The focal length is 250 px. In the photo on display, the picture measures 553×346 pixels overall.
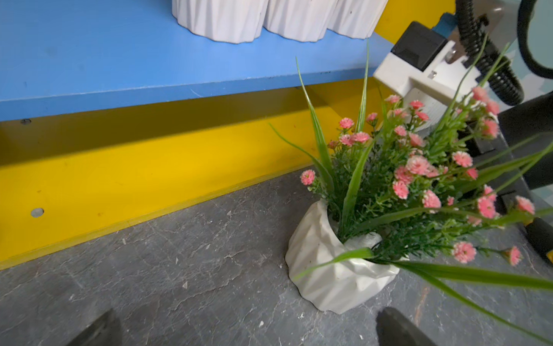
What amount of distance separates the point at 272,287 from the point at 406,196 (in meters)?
0.148

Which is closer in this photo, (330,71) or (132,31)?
(132,31)

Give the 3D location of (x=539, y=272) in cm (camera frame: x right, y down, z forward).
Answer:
(35.5, 12.9, 38.7)

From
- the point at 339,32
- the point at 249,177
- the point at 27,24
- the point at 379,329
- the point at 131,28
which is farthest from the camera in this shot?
the point at 339,32

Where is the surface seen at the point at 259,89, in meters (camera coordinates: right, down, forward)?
(-0.016, -0.066, 0.219)

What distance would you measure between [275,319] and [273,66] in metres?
0.215

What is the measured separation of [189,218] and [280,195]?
11.9cm

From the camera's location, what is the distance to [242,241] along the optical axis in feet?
0.882

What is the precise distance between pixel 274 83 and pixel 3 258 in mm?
259

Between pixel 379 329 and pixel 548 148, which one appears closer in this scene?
pixel 379 329

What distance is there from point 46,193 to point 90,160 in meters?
0.052

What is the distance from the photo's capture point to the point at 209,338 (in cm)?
20.1

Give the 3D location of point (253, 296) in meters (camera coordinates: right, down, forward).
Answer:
(-0.023, 0.109, 0.236)

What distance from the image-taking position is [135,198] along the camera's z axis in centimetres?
24.9

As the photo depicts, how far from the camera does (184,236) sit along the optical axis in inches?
9.85

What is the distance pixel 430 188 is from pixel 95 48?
0.792ft

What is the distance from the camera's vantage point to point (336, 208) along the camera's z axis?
0.695ft

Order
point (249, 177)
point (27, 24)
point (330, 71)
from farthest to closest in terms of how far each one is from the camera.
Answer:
1. point (249, 177)
2. point (330, 71)
3. point (27, 24)

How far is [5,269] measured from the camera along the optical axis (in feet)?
0.590

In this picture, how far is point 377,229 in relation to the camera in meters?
0.196

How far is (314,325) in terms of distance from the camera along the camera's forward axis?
0.238m

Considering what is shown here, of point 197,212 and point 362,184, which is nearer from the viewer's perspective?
point 362,184

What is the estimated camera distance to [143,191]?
0.257 m
